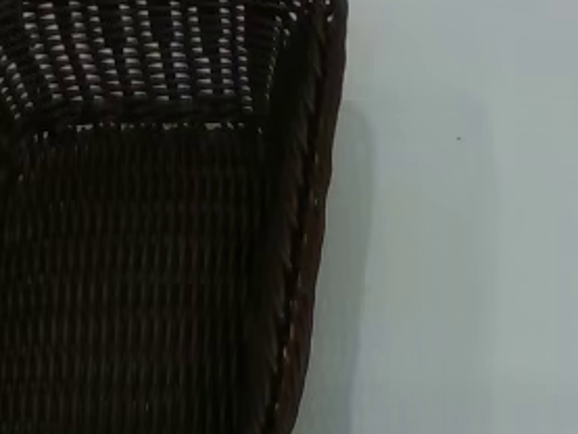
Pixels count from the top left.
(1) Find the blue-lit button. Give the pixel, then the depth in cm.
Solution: This photo doesn't show any blue-lit button.
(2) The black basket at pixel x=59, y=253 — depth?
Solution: The camera is separated from the black basket at pixel x=59, y=253 by 62.1 cm.
